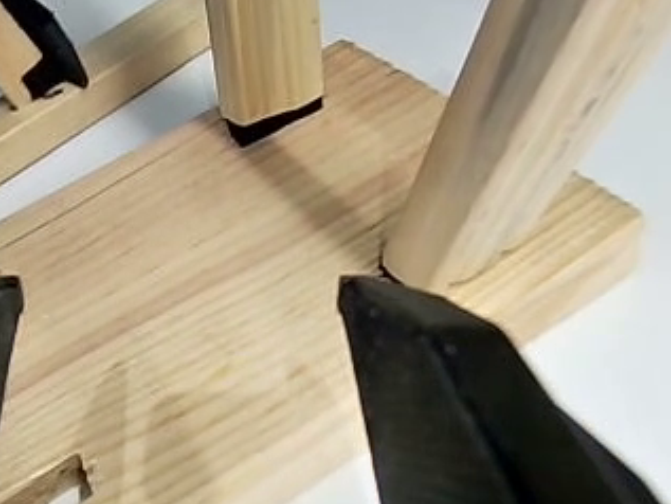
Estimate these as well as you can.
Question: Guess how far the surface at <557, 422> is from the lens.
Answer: 2.7 inches.

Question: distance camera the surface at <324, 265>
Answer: 7.7 inches.

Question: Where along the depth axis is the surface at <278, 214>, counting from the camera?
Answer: 8.3 inches.

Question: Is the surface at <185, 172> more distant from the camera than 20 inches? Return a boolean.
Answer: False

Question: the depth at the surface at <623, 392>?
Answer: 7.6 inches.

